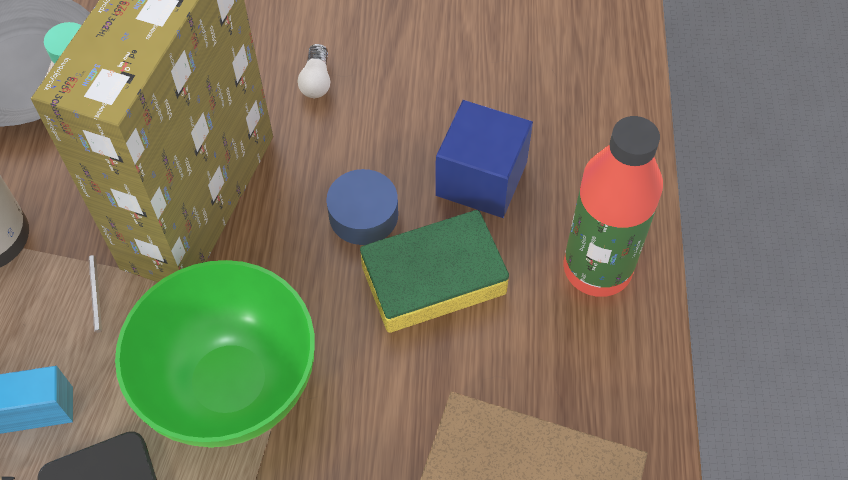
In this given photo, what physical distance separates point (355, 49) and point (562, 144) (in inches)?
7.96

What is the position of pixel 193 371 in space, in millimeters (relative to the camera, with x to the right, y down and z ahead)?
(-167, 95, 767)

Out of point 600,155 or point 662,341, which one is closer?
point 600,155

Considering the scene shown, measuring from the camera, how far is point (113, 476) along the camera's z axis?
2.374ft

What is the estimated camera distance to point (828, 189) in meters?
1.703

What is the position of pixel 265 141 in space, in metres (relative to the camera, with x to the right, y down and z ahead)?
(-0.129, -0.080, 0.861)

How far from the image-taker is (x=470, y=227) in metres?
0.800

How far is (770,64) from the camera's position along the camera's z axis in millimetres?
1833

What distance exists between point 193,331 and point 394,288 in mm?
151

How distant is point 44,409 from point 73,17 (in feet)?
1.219

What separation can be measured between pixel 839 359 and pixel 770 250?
0.648ft

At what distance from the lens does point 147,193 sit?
683mm

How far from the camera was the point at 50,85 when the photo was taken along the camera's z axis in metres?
0.634

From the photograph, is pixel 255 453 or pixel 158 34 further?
pixel 255 453

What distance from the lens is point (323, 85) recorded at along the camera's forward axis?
882 mm

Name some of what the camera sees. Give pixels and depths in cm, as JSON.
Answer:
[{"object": "sponge", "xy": [434, 270], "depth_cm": 78.1}, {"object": "box", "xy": [159, 125], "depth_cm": 67.0}]

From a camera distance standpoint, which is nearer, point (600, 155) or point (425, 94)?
point (600, 155)

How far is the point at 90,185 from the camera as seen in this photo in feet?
2.307
